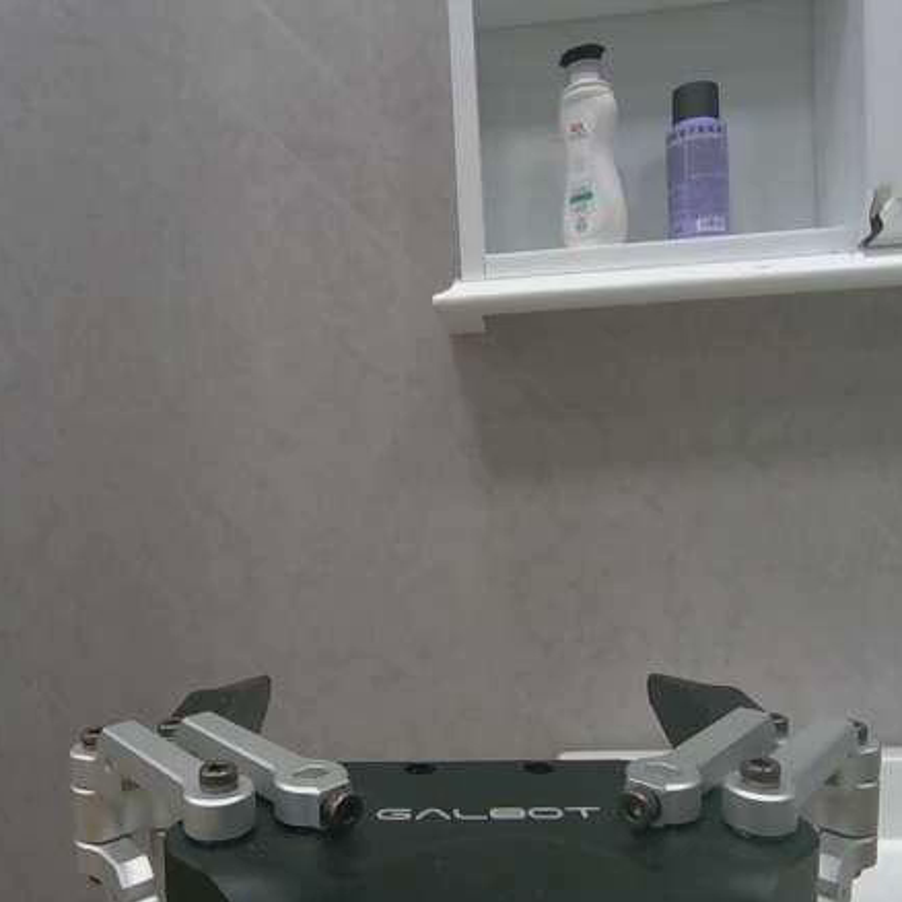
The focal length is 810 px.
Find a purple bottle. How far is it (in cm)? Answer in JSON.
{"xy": [697, 139], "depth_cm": 58.8}
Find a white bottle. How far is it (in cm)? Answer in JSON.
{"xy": [587, 118], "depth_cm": 57.7}
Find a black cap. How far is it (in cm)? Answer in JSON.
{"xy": [697, 97], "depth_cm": 59.0}
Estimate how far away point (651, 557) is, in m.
0.680
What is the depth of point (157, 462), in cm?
72.9
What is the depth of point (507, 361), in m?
0.682
